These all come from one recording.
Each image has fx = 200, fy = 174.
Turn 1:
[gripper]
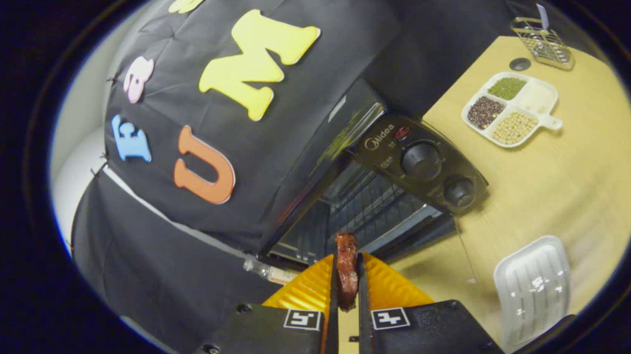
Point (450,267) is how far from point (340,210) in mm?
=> about 287mm
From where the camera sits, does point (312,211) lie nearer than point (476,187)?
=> no
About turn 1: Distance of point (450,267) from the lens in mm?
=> about 190mm
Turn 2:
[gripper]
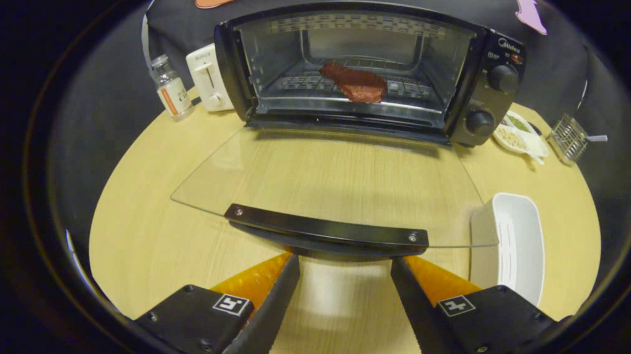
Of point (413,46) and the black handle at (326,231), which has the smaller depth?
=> the black handle at (326,231)
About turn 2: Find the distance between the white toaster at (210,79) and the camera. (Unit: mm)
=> about 276mm
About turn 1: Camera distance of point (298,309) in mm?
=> about 74mm
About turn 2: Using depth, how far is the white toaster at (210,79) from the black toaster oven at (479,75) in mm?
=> about 396mm
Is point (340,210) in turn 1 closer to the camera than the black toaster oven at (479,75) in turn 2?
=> no
